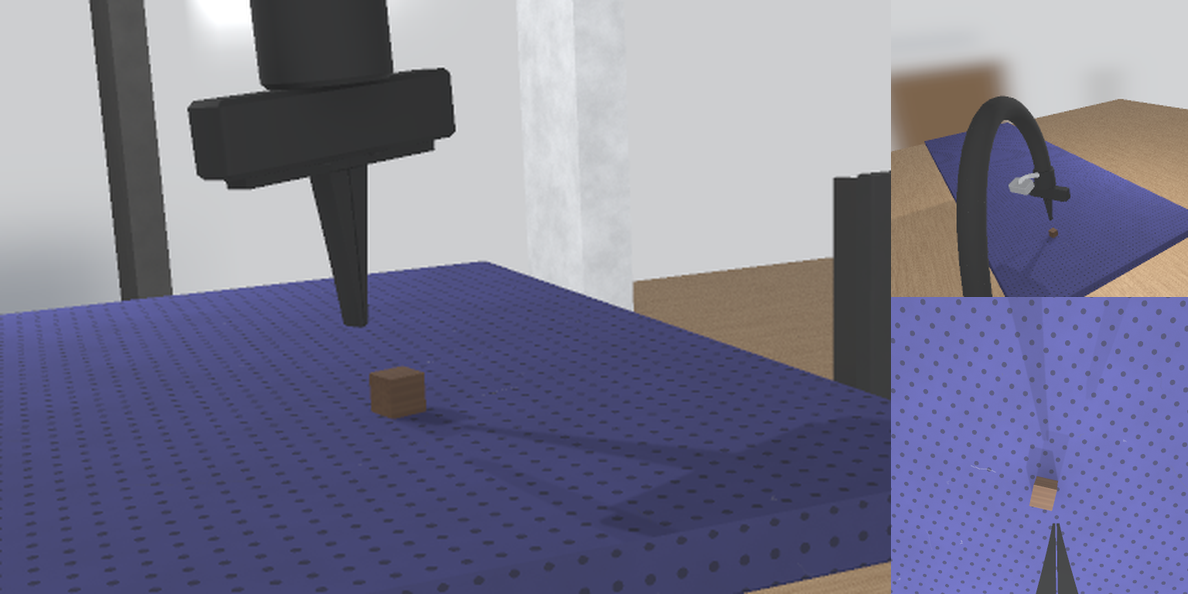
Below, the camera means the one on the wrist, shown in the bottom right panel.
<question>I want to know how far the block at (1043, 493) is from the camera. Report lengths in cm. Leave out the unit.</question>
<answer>20.9</answer>
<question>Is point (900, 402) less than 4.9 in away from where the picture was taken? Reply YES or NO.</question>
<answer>NO</answer>
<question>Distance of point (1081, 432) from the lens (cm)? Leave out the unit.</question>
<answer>21.3</answer>
